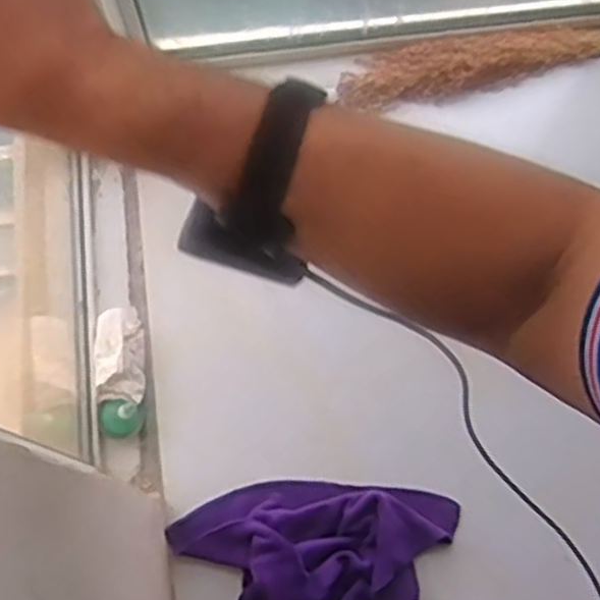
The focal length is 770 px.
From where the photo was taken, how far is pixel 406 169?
348 mm

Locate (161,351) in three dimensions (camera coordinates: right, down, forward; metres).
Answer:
(-0.152, 0.057, 0.843)

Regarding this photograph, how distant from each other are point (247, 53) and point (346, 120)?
64.4 cm

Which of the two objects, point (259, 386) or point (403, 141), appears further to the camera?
point (259, 386)

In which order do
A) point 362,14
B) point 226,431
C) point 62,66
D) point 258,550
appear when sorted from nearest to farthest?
point 62,66 < point 258,550 < point 226,431 < point 362,14

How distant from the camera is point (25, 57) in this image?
1.123 feet

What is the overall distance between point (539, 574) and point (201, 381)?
40.0cm

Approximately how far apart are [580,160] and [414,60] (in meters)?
0.269

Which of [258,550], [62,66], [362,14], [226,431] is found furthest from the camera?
[362,14]

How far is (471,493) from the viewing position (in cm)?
79.9

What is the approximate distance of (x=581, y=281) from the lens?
34.7 cm

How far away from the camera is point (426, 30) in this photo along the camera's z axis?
0.966 metres

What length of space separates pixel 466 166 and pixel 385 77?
61.6 centimetres

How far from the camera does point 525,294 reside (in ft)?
1.167

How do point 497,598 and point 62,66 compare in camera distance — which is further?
point 497,598

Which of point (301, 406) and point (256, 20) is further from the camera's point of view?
point (256, 20)

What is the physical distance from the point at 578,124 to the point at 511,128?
90 millimetres

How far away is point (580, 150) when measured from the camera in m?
1.024

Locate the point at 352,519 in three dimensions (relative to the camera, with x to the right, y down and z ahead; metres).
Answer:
(0.054, 0.225, 0.785)

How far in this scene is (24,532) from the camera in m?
0.355

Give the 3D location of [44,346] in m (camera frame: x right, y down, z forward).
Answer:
(-0.270, 0.050, 0.816)

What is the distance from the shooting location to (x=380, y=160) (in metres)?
0.348

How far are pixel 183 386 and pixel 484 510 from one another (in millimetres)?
342
